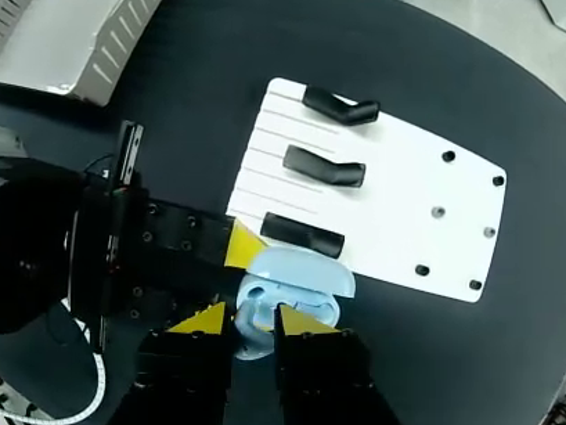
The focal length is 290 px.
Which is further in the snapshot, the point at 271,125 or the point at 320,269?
the point at 271,125

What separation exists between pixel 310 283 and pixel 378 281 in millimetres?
177

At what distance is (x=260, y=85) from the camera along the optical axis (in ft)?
0.905

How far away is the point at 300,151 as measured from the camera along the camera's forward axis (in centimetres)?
24.1

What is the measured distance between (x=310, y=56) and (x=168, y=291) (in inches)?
10.50

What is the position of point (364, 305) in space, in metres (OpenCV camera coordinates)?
(0.083, 0.093, 0.275)

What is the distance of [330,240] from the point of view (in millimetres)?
233

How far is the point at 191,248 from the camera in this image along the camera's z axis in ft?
0.430

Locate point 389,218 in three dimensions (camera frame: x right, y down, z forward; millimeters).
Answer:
(103, 6, 270)

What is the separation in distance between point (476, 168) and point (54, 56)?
557mm

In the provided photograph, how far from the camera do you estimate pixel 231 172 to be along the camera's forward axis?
0.895 feet

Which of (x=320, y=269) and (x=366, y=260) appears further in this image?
(x=366, y=260)

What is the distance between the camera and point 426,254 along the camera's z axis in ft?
0.890

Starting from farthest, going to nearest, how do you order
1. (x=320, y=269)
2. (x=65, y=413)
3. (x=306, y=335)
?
(x=65, y=413) > (x=320, y=269) > (x=306, y=335)

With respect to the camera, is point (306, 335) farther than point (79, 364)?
No

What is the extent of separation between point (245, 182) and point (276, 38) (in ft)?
0.542

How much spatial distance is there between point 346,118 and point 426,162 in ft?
0.326

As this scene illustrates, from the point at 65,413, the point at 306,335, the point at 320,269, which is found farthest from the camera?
the point at 65,413

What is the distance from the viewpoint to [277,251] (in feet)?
0.406

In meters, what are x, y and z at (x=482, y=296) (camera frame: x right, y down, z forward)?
(0.241, 0.104, 0.281)

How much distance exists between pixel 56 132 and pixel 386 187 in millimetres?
381

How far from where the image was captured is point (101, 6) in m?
0.270

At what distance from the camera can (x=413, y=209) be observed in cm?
27.1
